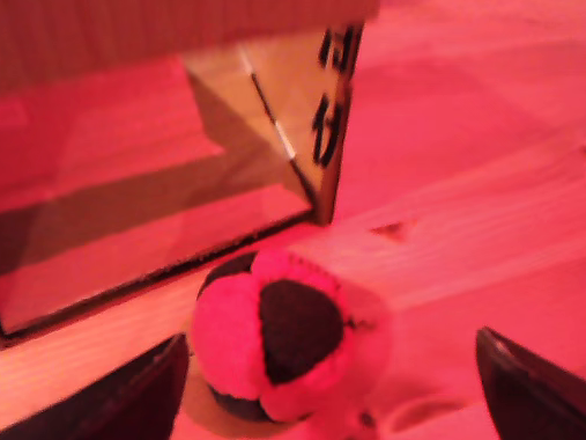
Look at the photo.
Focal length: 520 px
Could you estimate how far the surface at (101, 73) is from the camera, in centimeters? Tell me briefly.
Close to 14.5 centimeters.
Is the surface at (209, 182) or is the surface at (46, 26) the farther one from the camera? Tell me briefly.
I'd go with the surface at (209, 182).
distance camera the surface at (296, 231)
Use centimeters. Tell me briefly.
Looks like 25.0 centimeters.
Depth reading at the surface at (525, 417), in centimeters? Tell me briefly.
I'd estimate 10.0 centimeters.
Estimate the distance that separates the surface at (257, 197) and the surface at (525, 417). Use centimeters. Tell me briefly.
It's about 16.2 centimeters.
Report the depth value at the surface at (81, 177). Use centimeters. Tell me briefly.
Depth: 22.2 centimeters.
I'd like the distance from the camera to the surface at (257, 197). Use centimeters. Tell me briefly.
Maybe 24.1 centimeters.
